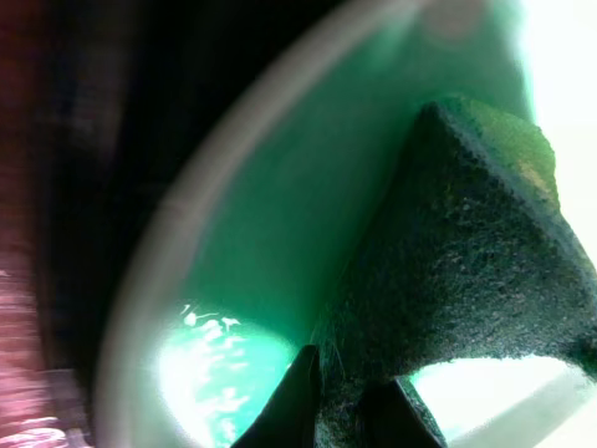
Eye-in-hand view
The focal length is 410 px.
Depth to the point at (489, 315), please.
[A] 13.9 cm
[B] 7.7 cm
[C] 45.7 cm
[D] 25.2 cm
[B] 7.7 cm
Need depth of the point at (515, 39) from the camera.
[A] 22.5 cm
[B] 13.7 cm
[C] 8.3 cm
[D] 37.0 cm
[C] 8.3 cm
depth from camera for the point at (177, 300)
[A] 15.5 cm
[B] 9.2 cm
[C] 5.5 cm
[B] 9.2 cm
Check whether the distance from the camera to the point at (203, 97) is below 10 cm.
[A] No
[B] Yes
[B] Yes
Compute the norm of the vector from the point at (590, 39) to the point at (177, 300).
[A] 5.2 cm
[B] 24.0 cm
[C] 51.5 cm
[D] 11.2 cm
[D] 11.2 cm
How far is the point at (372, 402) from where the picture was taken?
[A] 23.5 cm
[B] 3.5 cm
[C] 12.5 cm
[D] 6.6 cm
[D] 6.6 cm
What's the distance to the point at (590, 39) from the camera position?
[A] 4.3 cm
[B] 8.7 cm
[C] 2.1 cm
[B] 8.7 cm
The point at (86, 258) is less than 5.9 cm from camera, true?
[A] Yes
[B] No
[B] No
